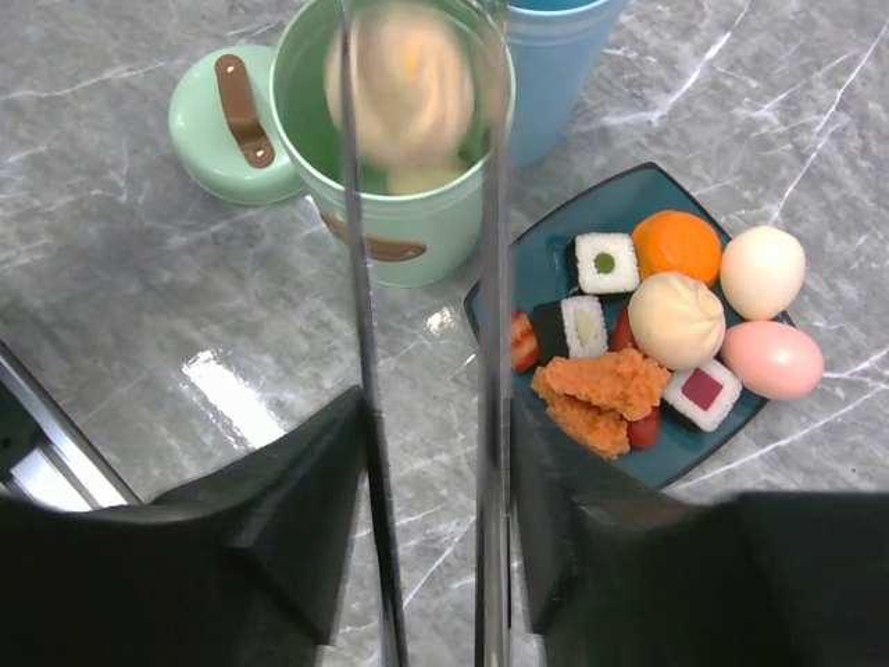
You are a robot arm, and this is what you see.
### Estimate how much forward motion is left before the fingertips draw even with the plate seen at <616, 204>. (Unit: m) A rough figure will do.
0.22 m

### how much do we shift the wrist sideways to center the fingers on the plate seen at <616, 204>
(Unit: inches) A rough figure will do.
right 4 in

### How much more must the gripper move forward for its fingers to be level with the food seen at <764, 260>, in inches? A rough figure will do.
6 in

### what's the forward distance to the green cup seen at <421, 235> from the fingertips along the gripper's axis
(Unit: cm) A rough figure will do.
13 cm

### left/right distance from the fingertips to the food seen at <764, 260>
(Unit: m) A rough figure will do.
right 0.19 m

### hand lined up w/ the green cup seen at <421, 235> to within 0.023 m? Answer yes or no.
no

